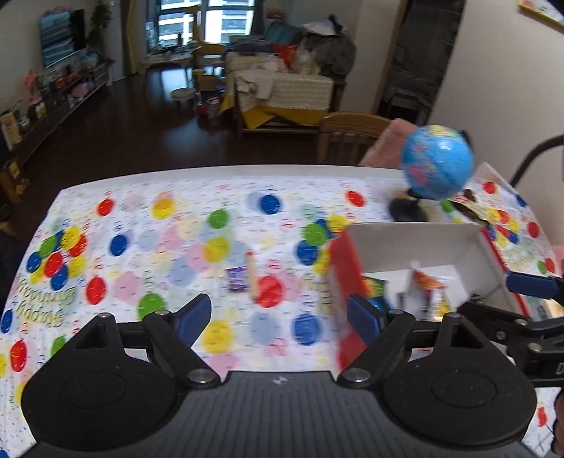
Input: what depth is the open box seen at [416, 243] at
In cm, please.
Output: approximately 36.3 cm
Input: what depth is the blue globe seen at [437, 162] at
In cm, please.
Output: approximately 35.5 cm
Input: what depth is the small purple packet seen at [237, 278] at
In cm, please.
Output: approximately 36.8 cm
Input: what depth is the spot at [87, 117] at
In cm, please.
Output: approximately 225.6 cm
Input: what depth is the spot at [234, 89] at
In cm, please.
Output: approximately 169.1 cm
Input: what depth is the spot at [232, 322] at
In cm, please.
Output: approximately 32.6 cm
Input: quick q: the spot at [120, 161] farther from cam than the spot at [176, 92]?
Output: no
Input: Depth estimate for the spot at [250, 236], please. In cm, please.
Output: approximately 42.7 cm
